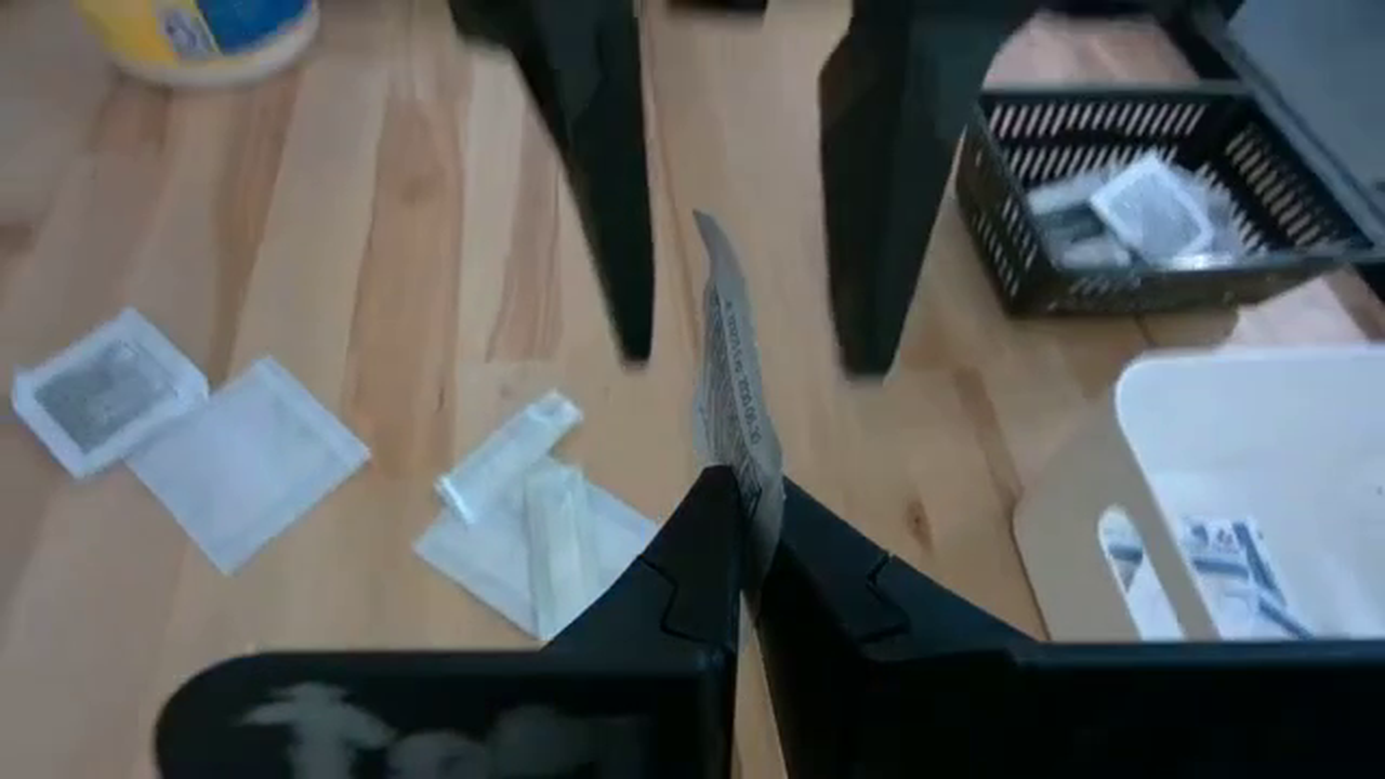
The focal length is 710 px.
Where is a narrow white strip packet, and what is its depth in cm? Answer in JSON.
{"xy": [487, 474], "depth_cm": 25.9}
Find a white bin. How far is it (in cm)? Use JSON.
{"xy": [1234, 433], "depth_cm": 25.6}
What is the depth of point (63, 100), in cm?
34.0
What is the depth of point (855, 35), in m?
0.133
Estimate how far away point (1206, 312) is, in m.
0.334
